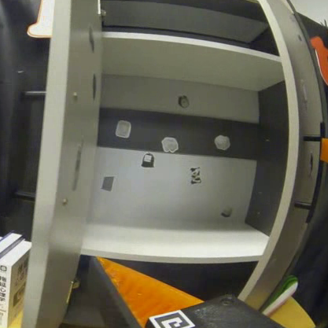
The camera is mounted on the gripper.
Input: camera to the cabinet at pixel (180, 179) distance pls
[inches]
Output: It's about 27.2 in away.
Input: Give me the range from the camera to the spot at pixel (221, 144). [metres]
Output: It's roughly 0.711 m from the lens.
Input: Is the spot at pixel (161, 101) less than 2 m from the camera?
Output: Yes
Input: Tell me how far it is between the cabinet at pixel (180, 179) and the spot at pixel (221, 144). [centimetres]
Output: About 16.3 cm.
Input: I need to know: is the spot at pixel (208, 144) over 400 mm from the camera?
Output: Yes
